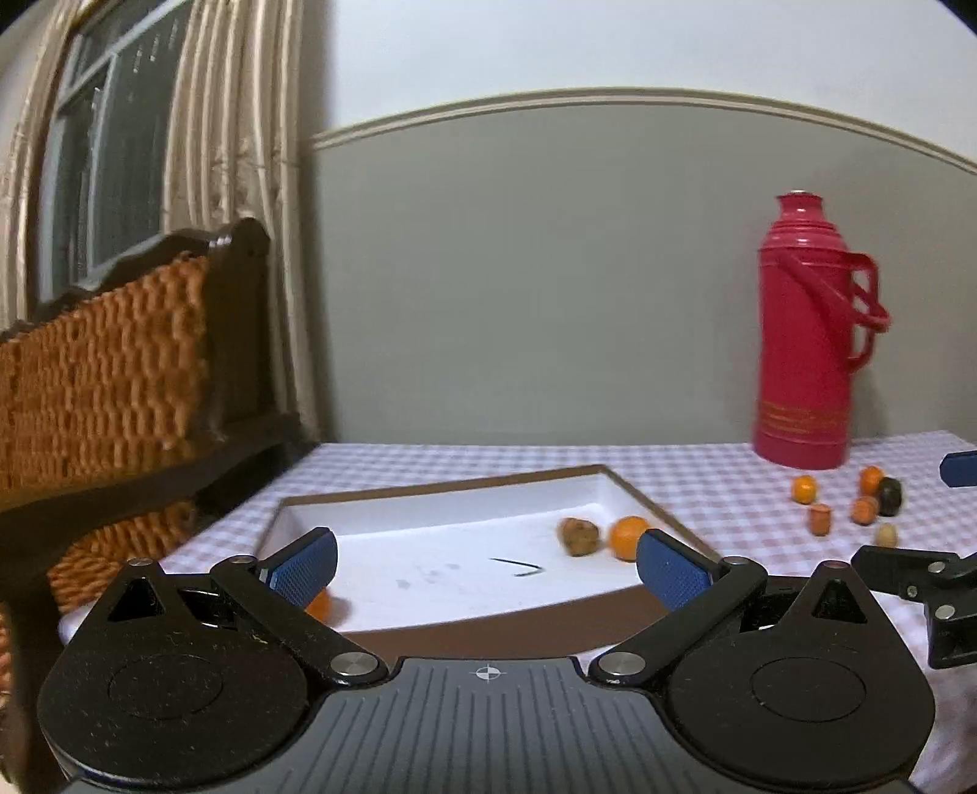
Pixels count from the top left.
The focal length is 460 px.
If the photo is rotated 180 degrees, on which side of the red thermos does the brown fruit at pixel 578,536 appear, right or left?
right

Would a rightward swipe starting at the brown fruit at pixel 578,536, as seen by the camera, head toward the red thermos?
yes

If objects were handed over in order from the top of the image to the bottom, which of the red thermos or the brown fruit at pixel 578,536 would be handed over first?
the red thermos

Rotate this image 180 degrees: would the brown fruit at pixel 578,536 then appear lower than the red thermos?
no

